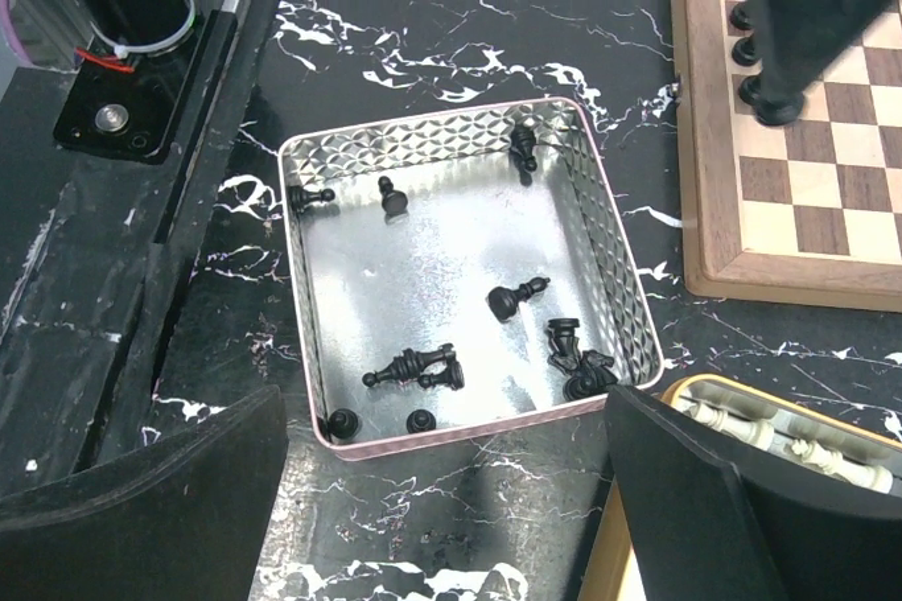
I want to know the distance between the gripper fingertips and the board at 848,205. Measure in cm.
The board at 848,205 is located 31.2 centimetres from the end effector's fingertips.
